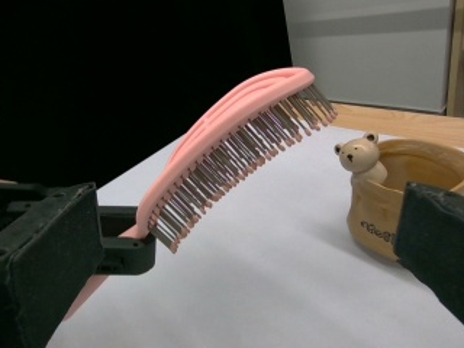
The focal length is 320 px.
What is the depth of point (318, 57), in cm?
154.0
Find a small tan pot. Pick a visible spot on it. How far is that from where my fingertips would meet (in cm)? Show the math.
Where the fingertips would meet: at (243, 198), depth ≈ 11.2 cm
Small tan pot: at (422, 163), depth ≈ 25.2 cm
Forward = object depth − fingertip depth = 25.2 − 11.2 = 14.0 cm
Right of the fingertips ≈ 15.6 cm
Down from the fingertips ≈ -1.8 cm
Straight-line distance = √(forward² + right² + down²) = √(14.0² + 15.6² + (-1.8)²) = 21.0 cm
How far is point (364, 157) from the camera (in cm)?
22.1
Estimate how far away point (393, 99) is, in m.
1.395
